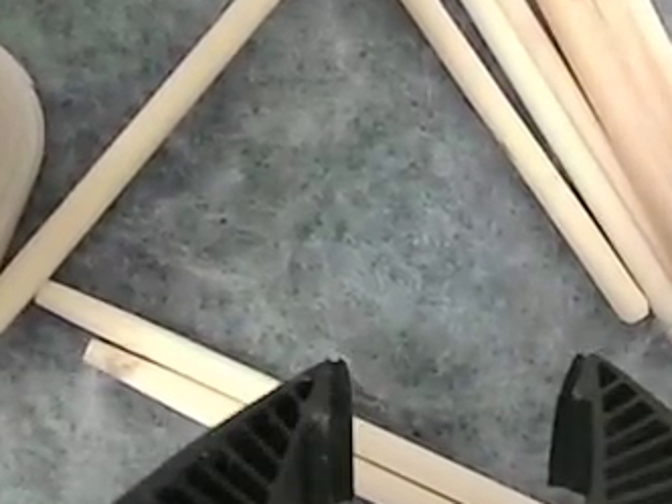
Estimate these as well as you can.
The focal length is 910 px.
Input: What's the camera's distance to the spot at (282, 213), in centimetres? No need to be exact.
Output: 16
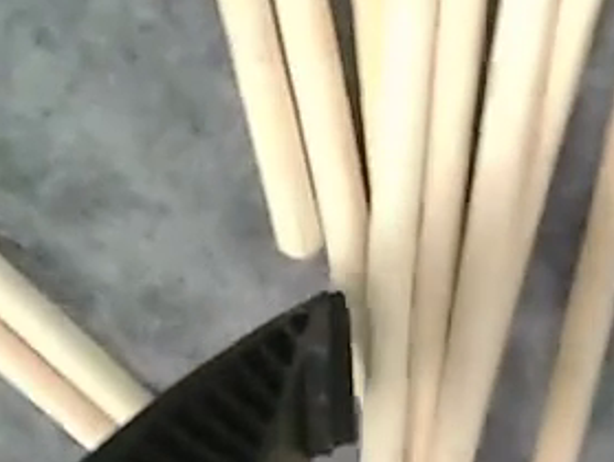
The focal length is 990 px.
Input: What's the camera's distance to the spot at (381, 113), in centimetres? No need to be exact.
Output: 11
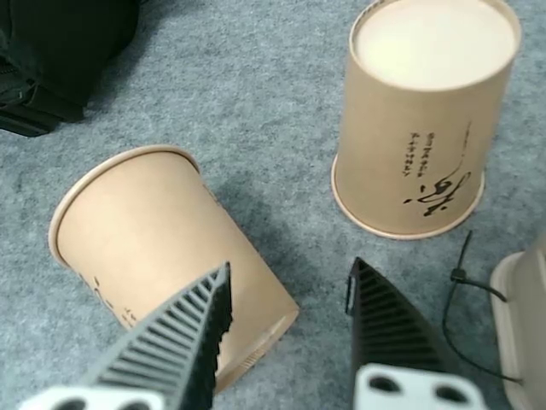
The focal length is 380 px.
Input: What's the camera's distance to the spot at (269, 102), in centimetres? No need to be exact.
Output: 24
